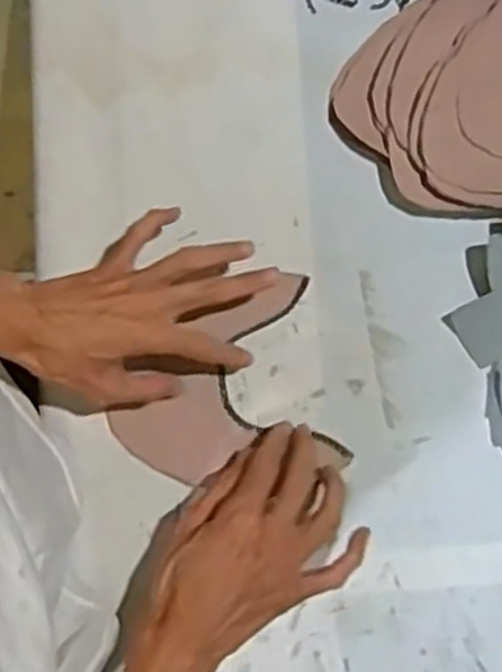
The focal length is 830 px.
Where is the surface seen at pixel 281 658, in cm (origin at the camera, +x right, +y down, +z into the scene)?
(2.3, 22.4, 63.6)

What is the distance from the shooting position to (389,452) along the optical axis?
64.8 cm

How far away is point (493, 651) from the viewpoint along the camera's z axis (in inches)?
25.29

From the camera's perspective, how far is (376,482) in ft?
2.112

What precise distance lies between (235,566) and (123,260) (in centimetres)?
21.8

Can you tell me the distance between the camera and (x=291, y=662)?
25.04 inches

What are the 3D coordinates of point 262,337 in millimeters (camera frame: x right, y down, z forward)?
(10, -2, 653)

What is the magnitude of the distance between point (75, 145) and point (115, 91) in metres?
0.056

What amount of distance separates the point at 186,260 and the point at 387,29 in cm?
27.0

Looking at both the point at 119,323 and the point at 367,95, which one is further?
the point at 367,95

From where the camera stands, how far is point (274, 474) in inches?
23.07

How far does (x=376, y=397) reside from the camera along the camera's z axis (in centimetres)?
65.2

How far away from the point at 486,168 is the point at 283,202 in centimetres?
16.2

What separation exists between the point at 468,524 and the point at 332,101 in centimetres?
34.4

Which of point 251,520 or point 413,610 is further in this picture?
point 413,610

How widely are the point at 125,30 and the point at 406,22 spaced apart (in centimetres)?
23.7

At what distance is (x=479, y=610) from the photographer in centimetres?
64.4

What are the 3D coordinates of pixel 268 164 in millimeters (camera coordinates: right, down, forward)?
(14, -142, 665)

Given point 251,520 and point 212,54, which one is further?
point 212,54

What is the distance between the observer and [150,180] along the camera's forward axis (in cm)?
67.1

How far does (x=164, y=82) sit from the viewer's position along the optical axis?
26.32 inches
